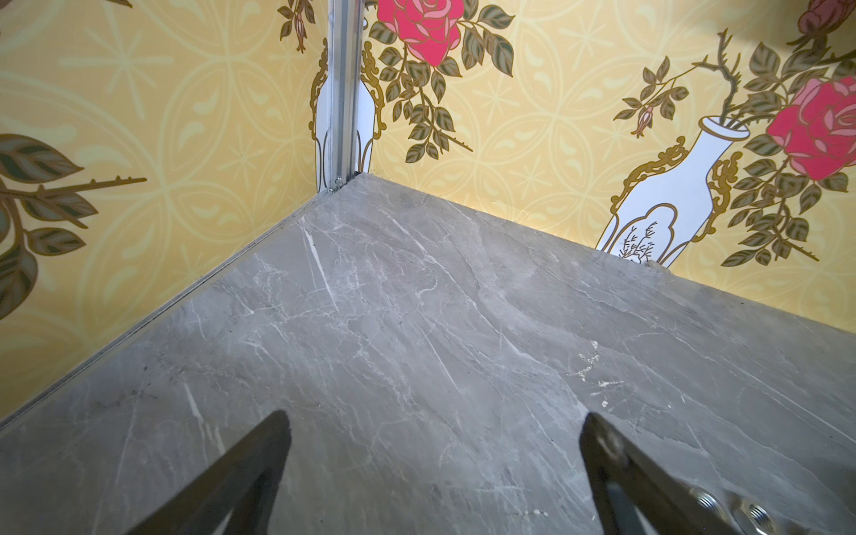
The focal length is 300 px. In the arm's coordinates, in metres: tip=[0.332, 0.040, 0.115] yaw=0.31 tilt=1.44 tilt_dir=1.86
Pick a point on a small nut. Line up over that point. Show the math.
Small nut: pixel (753, 519)
Where the gripper would land: below the image
Gap right in the image ≈ 0.251 m
Gap up in the image ≈ 0.024 m
Image right, in the arm's axes = (cos(yaw), sin(yaw)) = (cos(0.31), sin(0.31)) = (0.952, 0.305)
Image up, in the arm's axes = (-sin(yaw), cos(yaw)) = (-0.305, 0.952)
Move = gap right * image right + gap up * image up = 0.251 * (0.952, 0.305) + 0.024 * (-0.305, 0.952) = (0.232, 0.099) m
Target = tip + move = (0.332, 0.040) + (0.232, 0.099) = (0.564, 0.139) m
Length of the move = sqrt(0.232^2 + 0.099^2) = 0.252 m
Lined up to begin with (within 0.02 m)? 0.252 >= 0.02, so no
